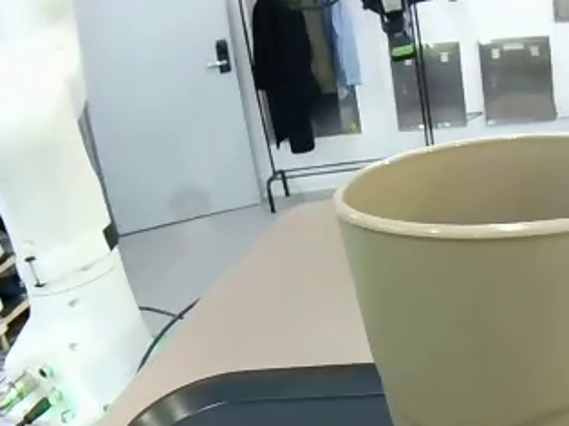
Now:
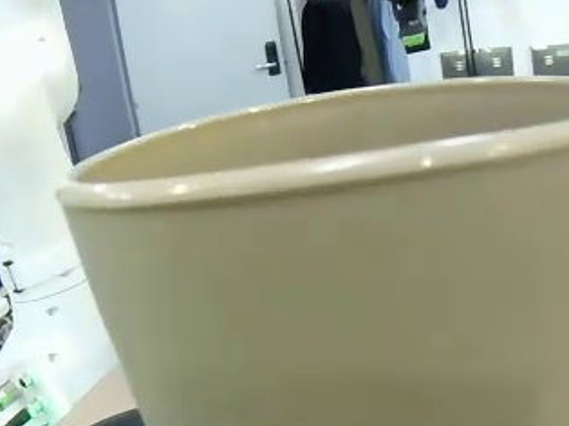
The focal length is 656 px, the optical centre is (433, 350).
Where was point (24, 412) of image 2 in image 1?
[44, 401]
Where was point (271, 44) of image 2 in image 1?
[222, 42]
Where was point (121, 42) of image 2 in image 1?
hidden
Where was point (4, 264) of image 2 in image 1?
[26, 260]
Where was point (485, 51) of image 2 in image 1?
[431, 46]
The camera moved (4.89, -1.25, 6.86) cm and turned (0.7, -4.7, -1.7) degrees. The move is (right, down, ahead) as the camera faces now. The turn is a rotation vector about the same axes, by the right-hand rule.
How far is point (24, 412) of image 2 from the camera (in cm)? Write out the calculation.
In image 1: (44, 401)
Lens distortion: too large to triangulate
Depth by eye ≈ 55.6 cm
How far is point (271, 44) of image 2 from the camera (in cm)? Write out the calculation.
In image 1: (222, 42)
Lens distortion: too large to triangulate
Depth by eye ≈ 349.3 cm
